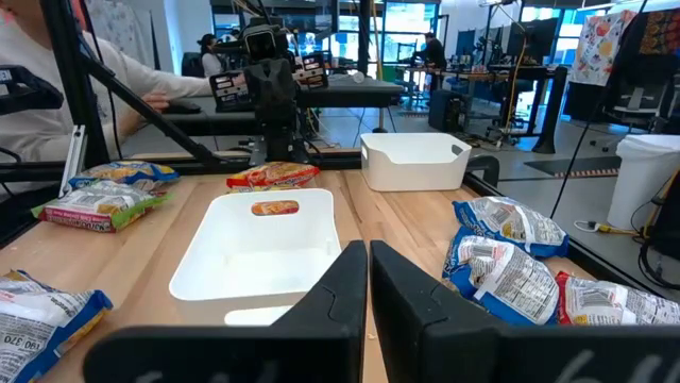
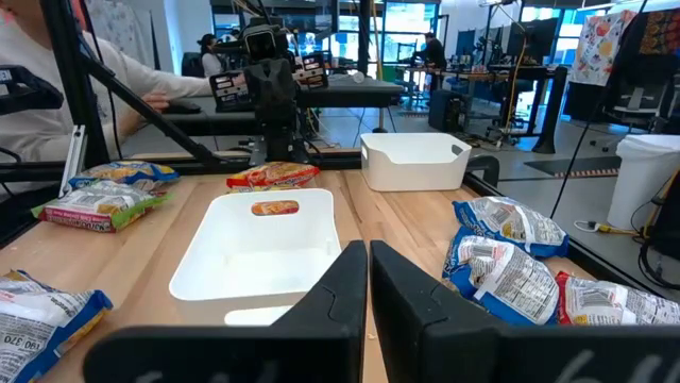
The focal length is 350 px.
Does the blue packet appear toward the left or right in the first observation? right
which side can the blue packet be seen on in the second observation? right
